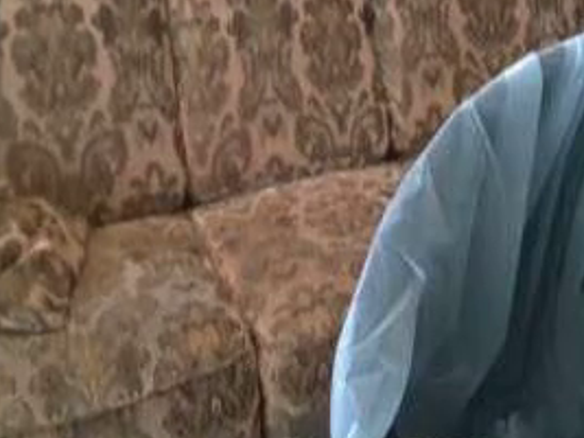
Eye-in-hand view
Input: Who is nearer to the camera, the surface at x=187, y=298 or the surface at x=305, y=198?
1: the surface at x=305, y=198
2: the surface at x=187, y=298
Output: 2
Input: what depth is the surface at x=361, y=22 at
1: 3.51 m
2: 1.81 m
Output: 2
Input: camera to the surface at x=416, y=16 distance pls
1: 3.83 m
2: 8.02 m
3: 1.83 m
4: 0.87 m
Output: 3
Input: Estimate how far from the lens the surface at x=64, y=110 is.
1: 0.64 m
2: 1.01 m
3: 0.41 m
4: 1.58 m
Output: 4
